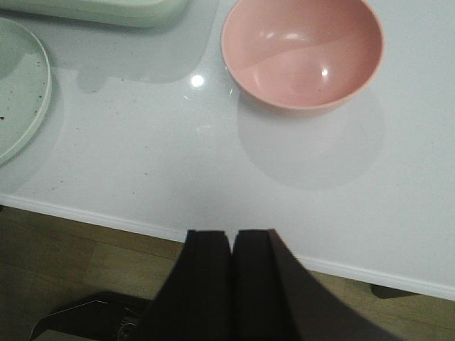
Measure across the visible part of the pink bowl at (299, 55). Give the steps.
Actual size ≈ 13.0 cm
Edge pixels: (222, 54), (382, 54)
Apparent size = 382 - 222 = 160 px
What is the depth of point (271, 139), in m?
0.328
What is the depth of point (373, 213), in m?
0.297
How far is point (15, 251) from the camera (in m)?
1.089
